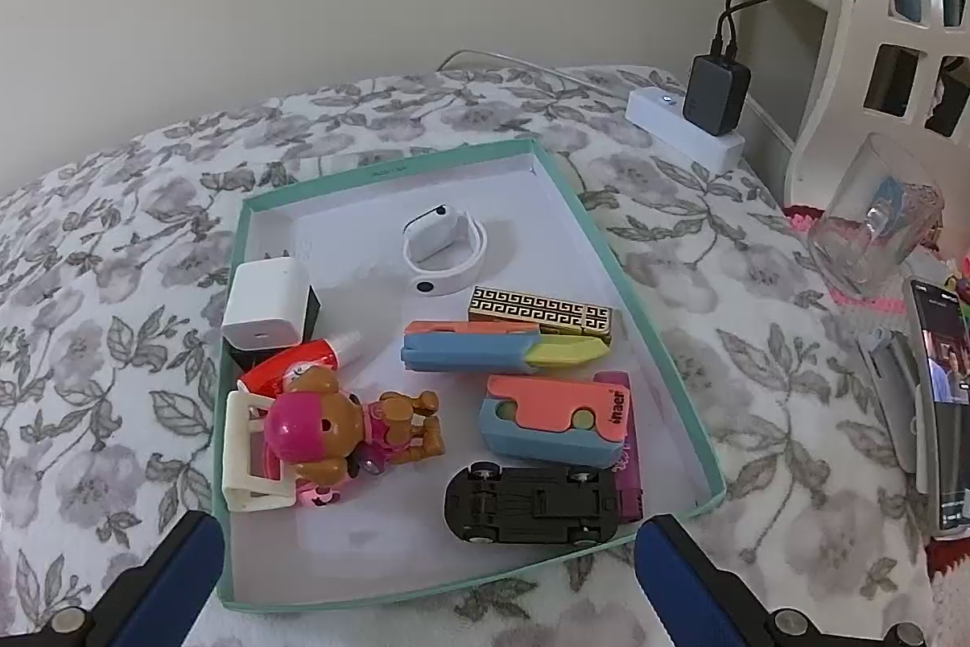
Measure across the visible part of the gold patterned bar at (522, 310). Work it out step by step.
Actual span ≈ 7.9 cm
Edges: (470, 302), (611, 325)
Apparent span = √((611 - 470)² + (325 - 302)²) = 143 px
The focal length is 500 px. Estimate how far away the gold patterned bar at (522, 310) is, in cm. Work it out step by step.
Depth = focal length × actual span / apparent span = 500 × 7.9 / 143 = 27.6 cm
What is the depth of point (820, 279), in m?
0.280
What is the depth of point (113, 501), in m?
0.250
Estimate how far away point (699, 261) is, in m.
0.299
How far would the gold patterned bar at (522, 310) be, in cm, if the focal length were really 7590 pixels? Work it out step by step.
Depth = focal length × actual span / apparent span = 7590 × 7.9 / 143 = 419.3 cm
